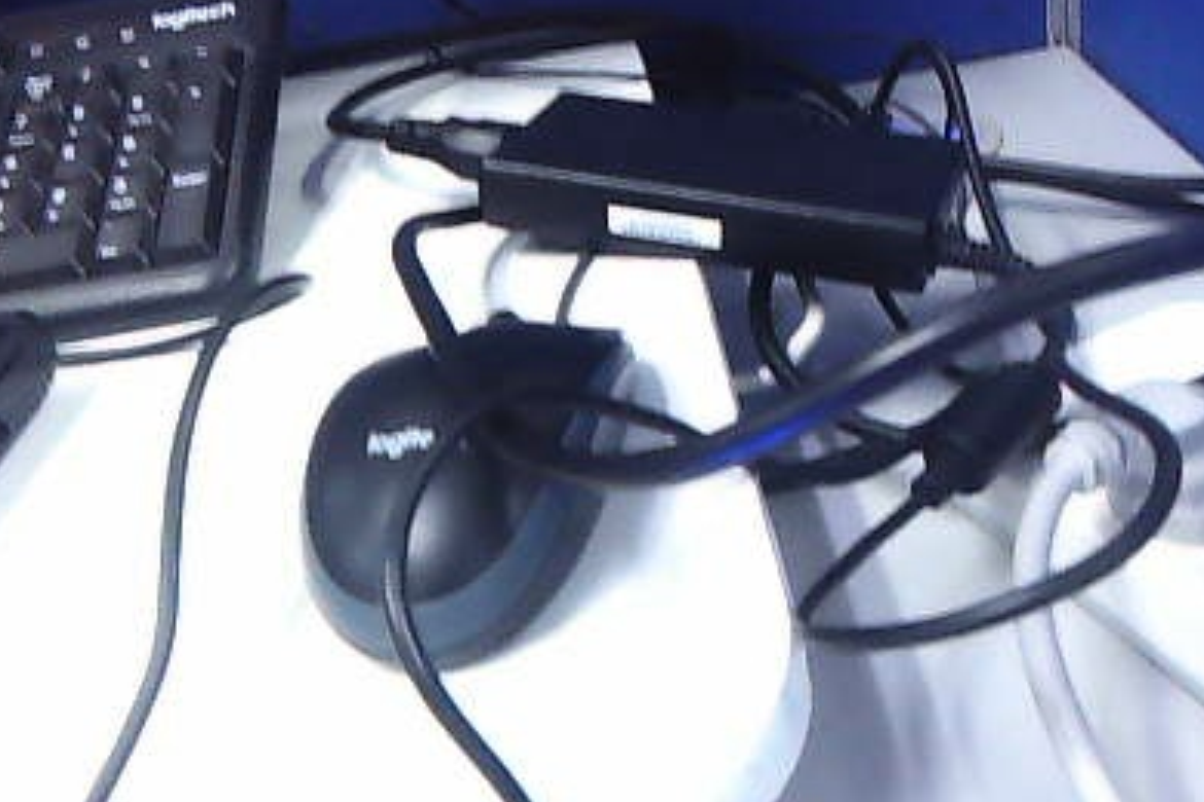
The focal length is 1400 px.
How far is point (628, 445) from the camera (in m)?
0.306
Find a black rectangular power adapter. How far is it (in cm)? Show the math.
Pixel: (739, 183)
Opposite edges: (485, 149), (960, 211)
Apparent size = √((960 - 485)² + (211 - 149)²) = 479 px
Actual size ≈ 13.9 cm
Distance from the camera = focal length · actual size / apparent size = 1400 · 13.9 / 479 = 40.6 cm
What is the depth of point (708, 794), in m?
0.236
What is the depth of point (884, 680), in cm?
32.3
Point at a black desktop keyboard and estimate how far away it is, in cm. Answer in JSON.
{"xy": [60, 161], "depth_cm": 44.7}
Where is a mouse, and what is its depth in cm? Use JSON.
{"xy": [498, 529], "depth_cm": 26.5}
